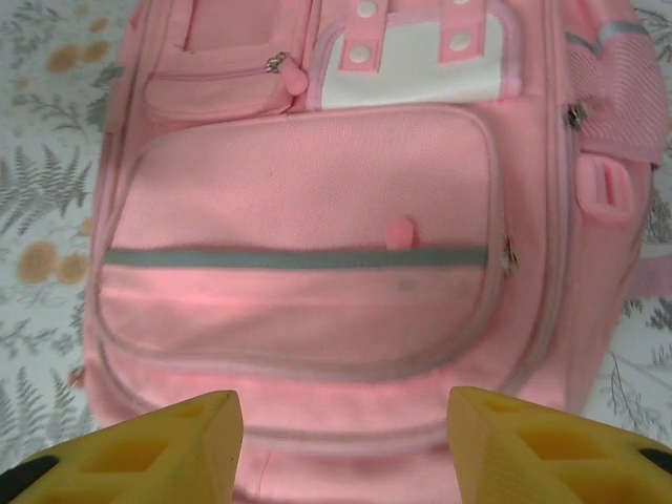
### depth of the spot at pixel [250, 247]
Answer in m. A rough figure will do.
0.22 m

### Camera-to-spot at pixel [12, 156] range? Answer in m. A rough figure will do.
0.41 m

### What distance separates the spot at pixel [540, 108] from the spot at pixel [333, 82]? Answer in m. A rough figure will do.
0.12 m

